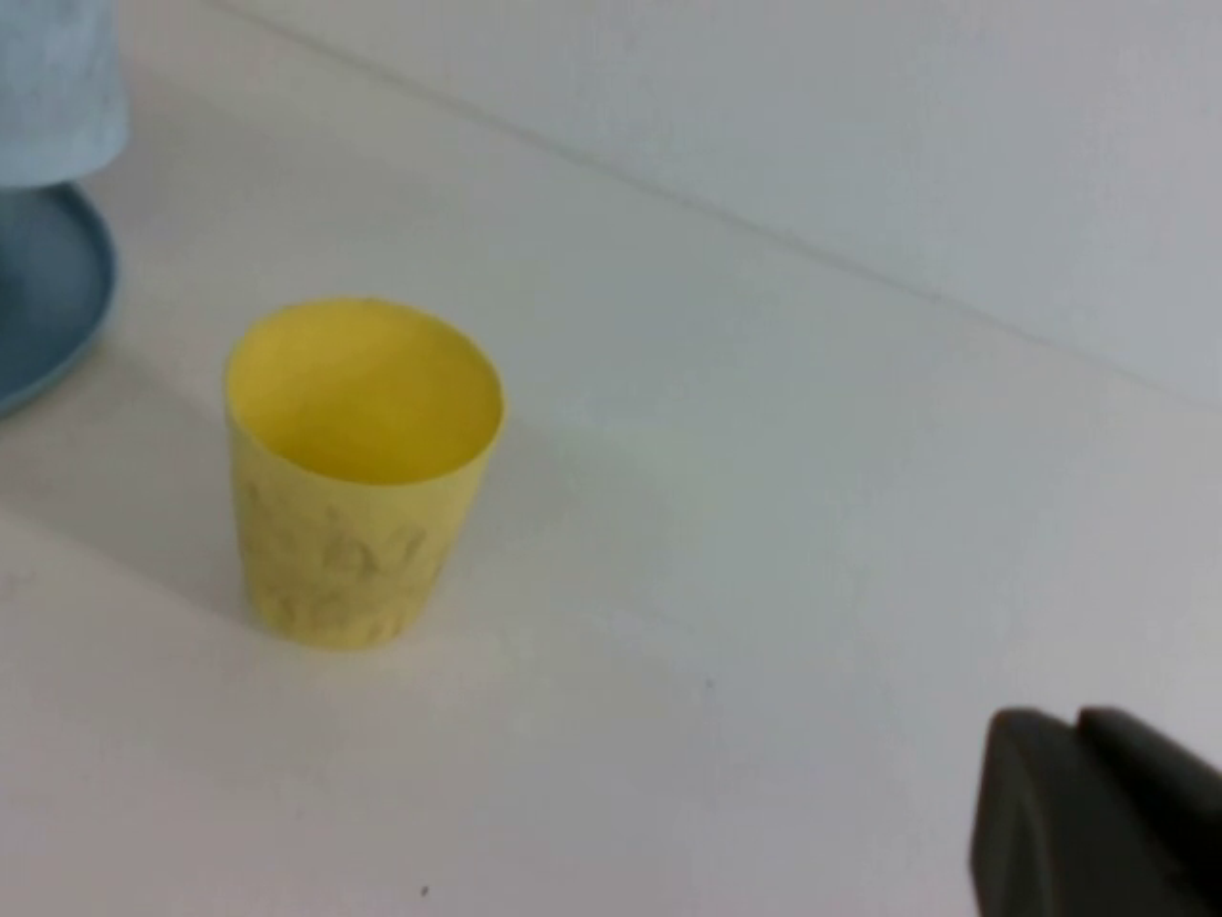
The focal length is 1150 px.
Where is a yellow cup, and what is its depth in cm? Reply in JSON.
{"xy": [367, 411], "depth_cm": 36.3}
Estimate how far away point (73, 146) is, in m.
0.381
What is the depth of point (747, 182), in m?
0.584
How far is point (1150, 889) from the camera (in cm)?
8.4
